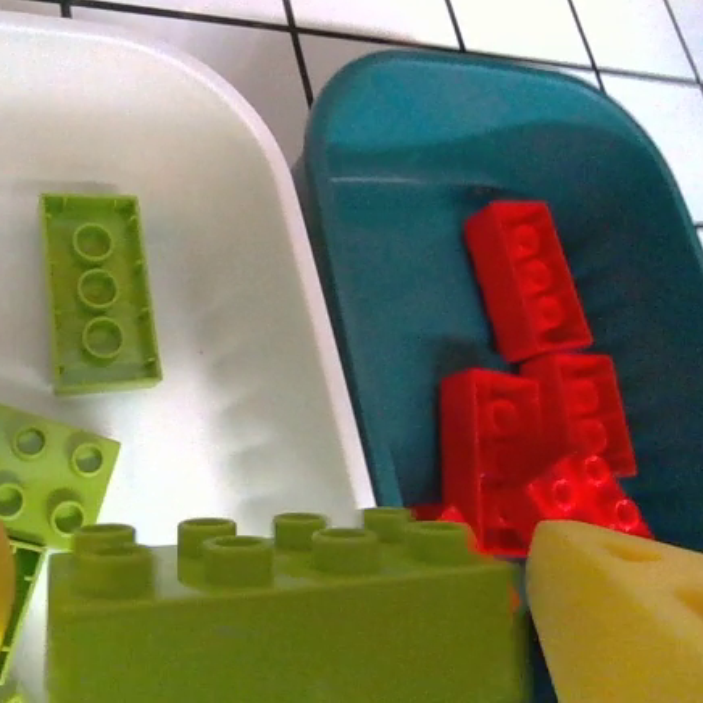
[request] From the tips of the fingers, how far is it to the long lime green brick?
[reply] 1.3 cm.
